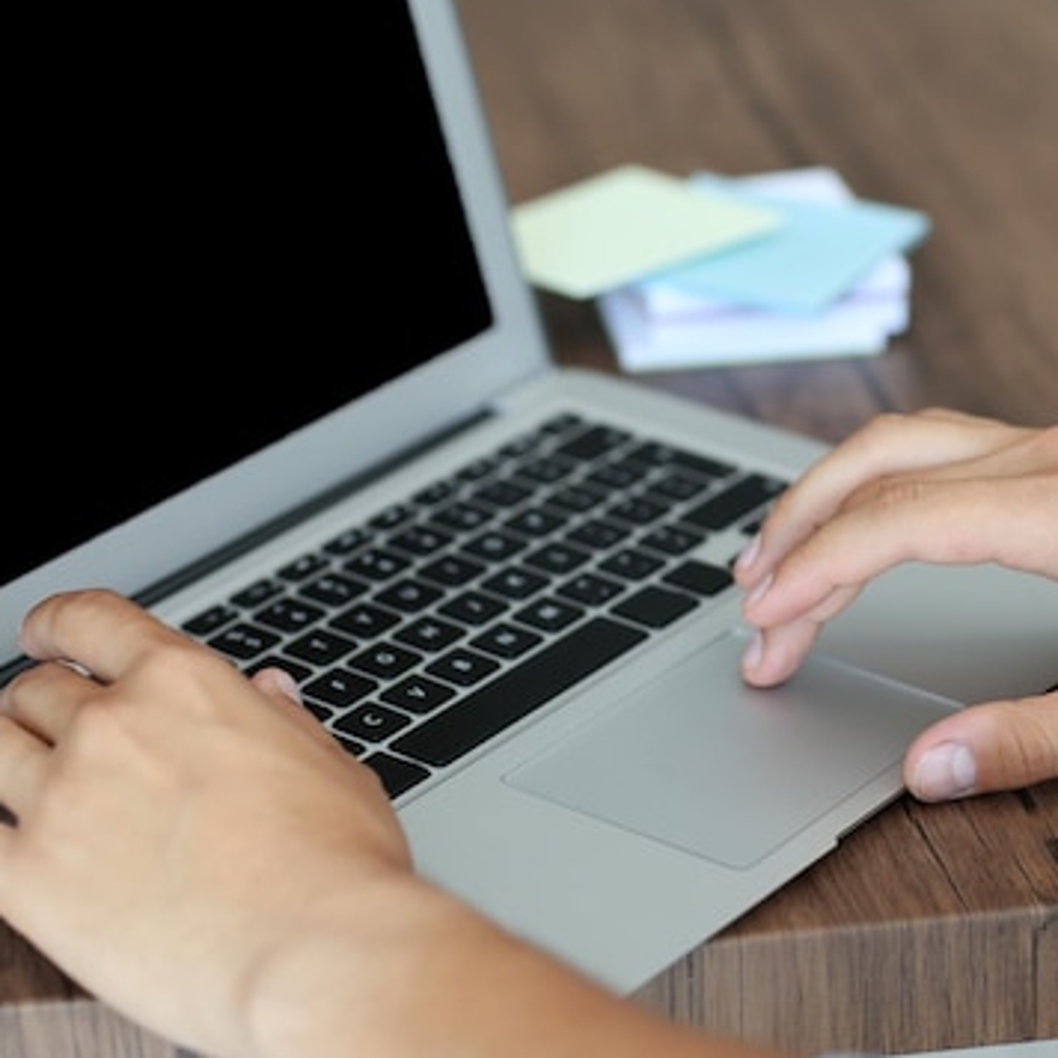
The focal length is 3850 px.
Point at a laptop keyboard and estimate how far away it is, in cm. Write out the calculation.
Position in the image: (494, 592)
Opposite edges: (251, 670), (780, 479)
Apparent size = √((780 − 251)² + (670 − 479)²) = 562 px
True size ≈ 18.6 cm
Distance from the camera = focal length × true size ÷ apparent size = 3850 × 18.6 ÷ 562 = 127.4 cm
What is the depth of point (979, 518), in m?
1.180
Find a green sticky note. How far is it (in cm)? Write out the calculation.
Position in the image: (625, 230)
Opposite edges: (518, 245), (777, 212)
Apparent size = √((777 − 518)² + (245 − 212)²) = 261 px
True size ≈ 10.2 cm
Distance from the camera = focal length × true size ÷ apparent size = 3850 × 10.2 ÷ 261 = 150.5 cm
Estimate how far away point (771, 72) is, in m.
1.714
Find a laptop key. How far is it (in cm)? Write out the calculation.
Position in the image: (515, 693)
Opposite edges: (402, 756), (634, 628)
Apparent size = √((634 − 402)² + (756 − 628)²) = 265 px
True size ≈ 8.4 cm
Distance from the camera = focal length × true size ÷ apparent size = 3850 × 8.4 ÷ 265 = 122.0 cm
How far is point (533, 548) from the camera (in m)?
1.296
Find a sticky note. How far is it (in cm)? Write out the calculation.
Position in the image: (797, 251)
Opposite edges: (661, 277), (928, 227)
Apparent size = √((928 − 661)² + (277 − 227)²) = 272 px
True size ≈ 10.5 cm
Distance from the camera = focal length × true size ÷ apparent size = 3850 × 10.5 ÷ 272 = 148.6 cm
